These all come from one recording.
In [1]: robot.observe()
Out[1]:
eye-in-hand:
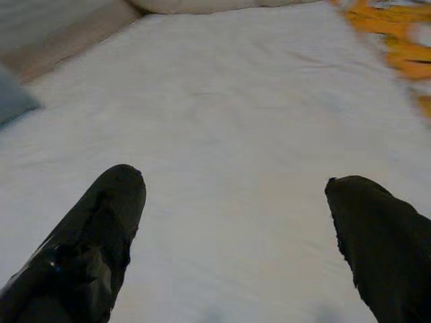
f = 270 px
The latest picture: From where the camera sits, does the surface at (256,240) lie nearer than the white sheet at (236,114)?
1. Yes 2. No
1

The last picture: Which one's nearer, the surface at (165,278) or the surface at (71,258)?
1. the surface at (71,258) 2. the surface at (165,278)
1

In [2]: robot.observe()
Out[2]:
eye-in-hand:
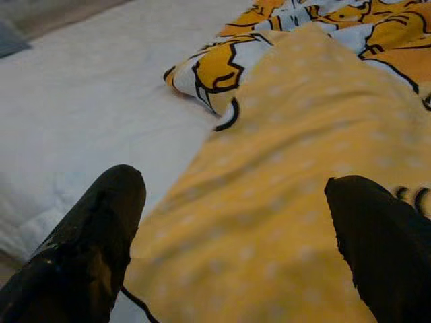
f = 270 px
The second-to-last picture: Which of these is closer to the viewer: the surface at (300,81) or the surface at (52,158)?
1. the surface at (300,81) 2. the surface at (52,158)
2

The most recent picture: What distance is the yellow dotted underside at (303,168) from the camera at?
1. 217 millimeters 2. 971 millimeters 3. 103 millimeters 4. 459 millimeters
1

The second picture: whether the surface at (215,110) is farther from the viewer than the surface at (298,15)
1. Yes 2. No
2

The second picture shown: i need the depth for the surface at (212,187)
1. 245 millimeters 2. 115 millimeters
1

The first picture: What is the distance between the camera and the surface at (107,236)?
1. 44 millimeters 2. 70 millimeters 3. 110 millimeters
2

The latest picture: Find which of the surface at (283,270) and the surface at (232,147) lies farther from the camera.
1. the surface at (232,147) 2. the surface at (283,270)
1

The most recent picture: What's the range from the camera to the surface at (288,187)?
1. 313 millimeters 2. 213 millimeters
2

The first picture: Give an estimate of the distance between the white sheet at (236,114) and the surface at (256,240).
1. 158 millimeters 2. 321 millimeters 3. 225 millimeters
3

